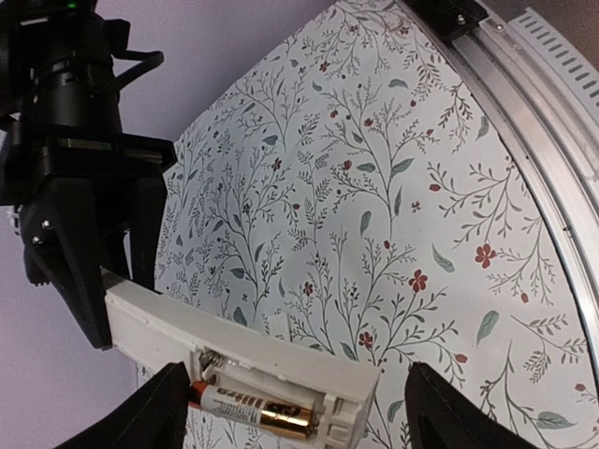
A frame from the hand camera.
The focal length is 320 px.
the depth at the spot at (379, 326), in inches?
10.8 inches.
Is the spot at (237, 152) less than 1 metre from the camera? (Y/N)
Y.
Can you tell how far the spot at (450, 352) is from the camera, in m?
0.226 metres.
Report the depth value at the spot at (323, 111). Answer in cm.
40.2 centimetres.
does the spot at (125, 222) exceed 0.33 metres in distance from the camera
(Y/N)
N.
